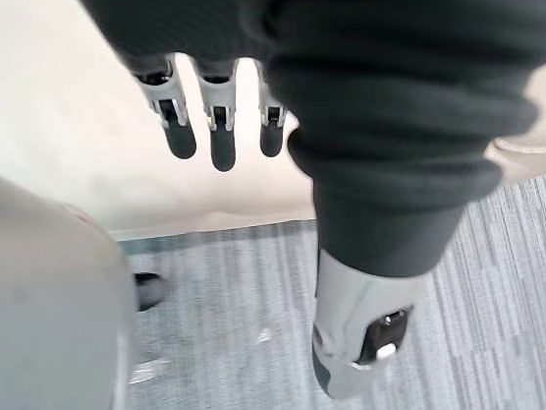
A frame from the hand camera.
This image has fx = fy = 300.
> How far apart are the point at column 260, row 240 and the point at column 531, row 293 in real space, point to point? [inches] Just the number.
41.2
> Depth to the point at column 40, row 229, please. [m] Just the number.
0.136
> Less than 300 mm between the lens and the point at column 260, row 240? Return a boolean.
false
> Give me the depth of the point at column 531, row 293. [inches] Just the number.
41.1
